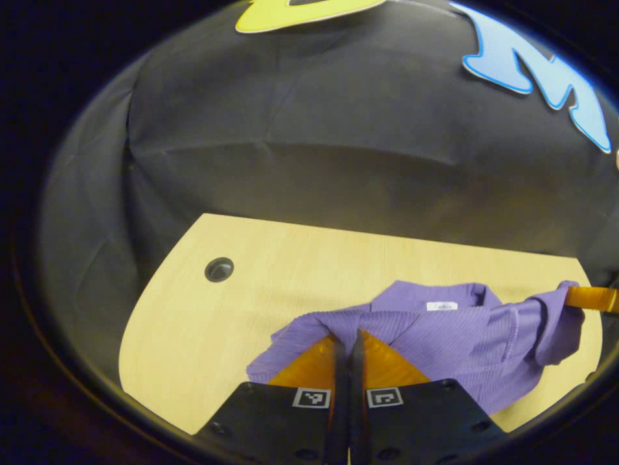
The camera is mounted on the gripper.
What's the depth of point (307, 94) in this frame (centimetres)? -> 27.6 cm
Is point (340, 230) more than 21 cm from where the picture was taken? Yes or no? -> yes
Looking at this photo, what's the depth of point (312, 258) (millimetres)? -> 378 mm
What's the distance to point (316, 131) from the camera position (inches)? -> 12.5 in
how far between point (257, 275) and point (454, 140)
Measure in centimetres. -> 42.4 cm
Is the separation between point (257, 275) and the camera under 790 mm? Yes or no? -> yes
